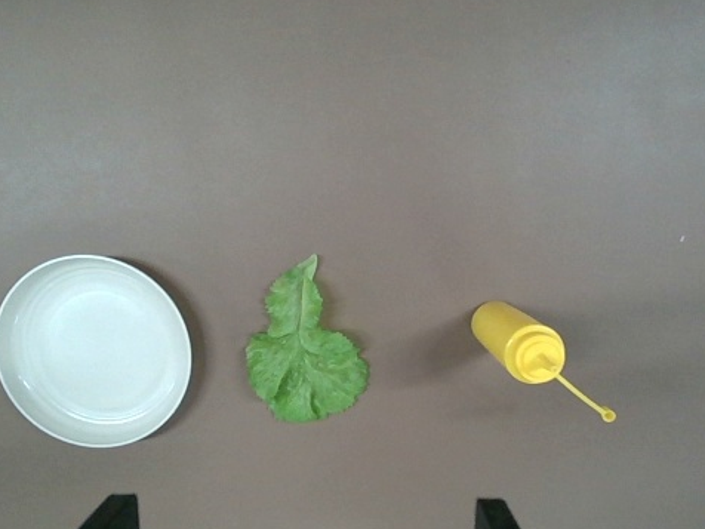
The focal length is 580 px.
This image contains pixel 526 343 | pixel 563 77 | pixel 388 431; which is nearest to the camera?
pixel 526 343

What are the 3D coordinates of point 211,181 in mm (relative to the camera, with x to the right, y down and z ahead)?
(-139, -81, 568)

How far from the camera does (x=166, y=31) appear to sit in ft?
1.82

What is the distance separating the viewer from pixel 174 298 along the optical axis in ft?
1.91

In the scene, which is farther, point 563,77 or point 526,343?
point 563,77

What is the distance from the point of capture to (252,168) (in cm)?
56.6

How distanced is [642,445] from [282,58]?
1.767 ft

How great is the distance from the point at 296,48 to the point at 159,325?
0.30 metres

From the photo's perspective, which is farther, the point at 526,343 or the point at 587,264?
the point at 587,264

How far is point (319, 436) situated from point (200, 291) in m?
0.20

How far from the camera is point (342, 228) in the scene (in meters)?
0.57

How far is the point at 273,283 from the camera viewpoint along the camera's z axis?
579 mm

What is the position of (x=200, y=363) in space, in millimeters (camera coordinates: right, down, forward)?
(-157, 103, 588)

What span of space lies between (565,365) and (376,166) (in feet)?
0.92

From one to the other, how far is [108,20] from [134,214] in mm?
182

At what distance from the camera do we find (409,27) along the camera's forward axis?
1.810ft

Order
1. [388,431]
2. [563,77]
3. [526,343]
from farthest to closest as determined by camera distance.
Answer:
[388,431]
[563,77]
[526,343]

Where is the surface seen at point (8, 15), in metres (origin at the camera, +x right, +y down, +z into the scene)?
(-0.326, -0.235, 0.553)

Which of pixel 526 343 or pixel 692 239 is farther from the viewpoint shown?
pixel 692 239

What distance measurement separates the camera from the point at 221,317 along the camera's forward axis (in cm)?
58.3

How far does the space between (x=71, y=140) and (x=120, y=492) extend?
1.219 feet

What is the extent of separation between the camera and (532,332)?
1.439 feet

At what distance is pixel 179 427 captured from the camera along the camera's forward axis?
0.59 meters
